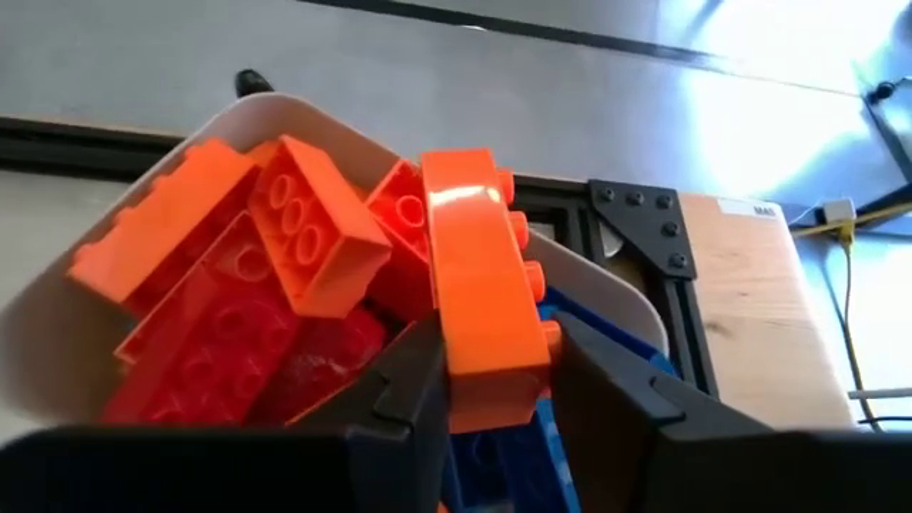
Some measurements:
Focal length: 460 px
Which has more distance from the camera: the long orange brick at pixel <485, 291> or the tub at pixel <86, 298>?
The tub.
